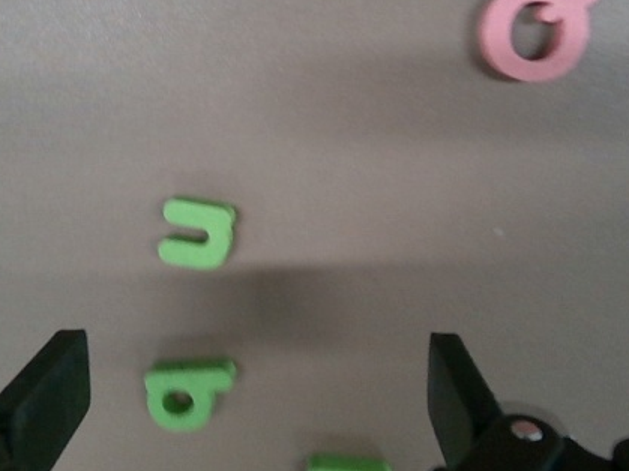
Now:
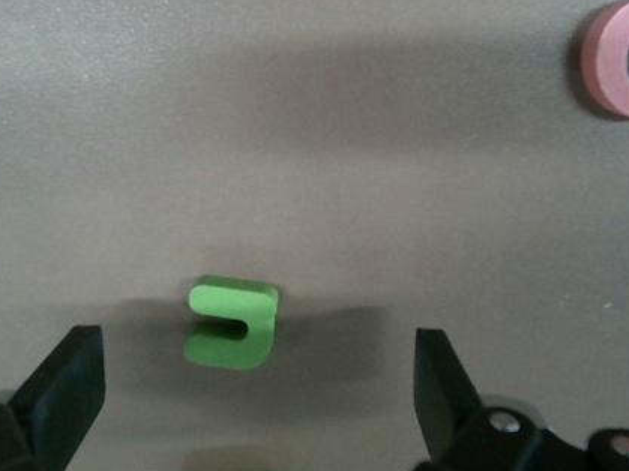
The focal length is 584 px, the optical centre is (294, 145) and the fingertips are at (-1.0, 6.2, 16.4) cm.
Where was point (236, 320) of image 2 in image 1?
[200, 229]
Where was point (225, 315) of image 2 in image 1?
[192, 225]
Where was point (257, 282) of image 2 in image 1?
[218, 201]
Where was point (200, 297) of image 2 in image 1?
[172, 209]
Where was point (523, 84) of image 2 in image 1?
[432, 52]
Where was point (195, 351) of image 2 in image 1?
[166, 252]
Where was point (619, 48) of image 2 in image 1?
[505, 24]
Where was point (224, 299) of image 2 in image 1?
[191, 212]
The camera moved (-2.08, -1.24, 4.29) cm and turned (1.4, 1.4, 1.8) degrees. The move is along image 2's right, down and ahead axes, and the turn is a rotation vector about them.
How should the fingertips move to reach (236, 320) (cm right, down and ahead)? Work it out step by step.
Same point in image 1: (200, 229)
Lens distortion: small
Corrected for the turn = (200, 229) rotated by (-1.4, -1.4, -1.8) degrees = (188, 247)
Disparity in y = 247 - 320 = -73 px
Pixels from centre = 247 - 145 = 102 px
Depth = (focal length * move down - pixels from centre * move ahead) / disparity = (584 * (-1.24) - 102 * 4.29) / (-73) = (-724.16 - 437.58) / (-73) = -1161.74 / (-73) = 15.9 cm
Right of the camera = (x - centre x) * depth / focal length = (236 - 294) * 15.9 / 584 = -1.6 cm
Down from the camera = (y - centre y) * depth / focal length = (320 - 145) * 15.9 / 584 = 4.8 cm
From the fingertips = (right, down, depth) - fingertips = (-1.6, 4.8, 15.9) - (-1.0, 6.2, 16.4) = (-0.6, -1.4, -0.5) cm
If I closed now, would that point be between the fingertips? maybe
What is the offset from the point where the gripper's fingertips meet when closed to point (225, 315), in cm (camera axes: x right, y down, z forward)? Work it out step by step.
Same point in image 1: (192, 225)
Lens distortion: small
Corrected for the turn = (192, 225) rotated by (-1.4, -1.4, -1.8) degrees = (180, 243)
Disparity in y = 243 - 315 = -72 px
Pixels from centre = 243 - 145 = 98 px
Depth = (focal length * move down - pixels from centre * move ahead) / disparity = (584 * (-1.24) - 98 * 4.29) / (-72) = (-724.16 - 420.42) / (-72) = -1144.58 / (-72) = 15.9 cm
Right of the camera = (x - centre x) * depth / focal length = (225 - 294) * 15.9 / 584 = -1.9 cm
Down from the camera = (y - centre y) * depth / focal length = (315 - 145) * 15.9 / 584 = 4.6 cm
From the fingertips = (right, down, depth) - fingertips = (-1.9, 4.6, 15.9) - (-1.0, 6.2, 16.4) = (-0.9, -1.6, -0.5) cm
If I closed now, would that point be between the fingertips? maybe
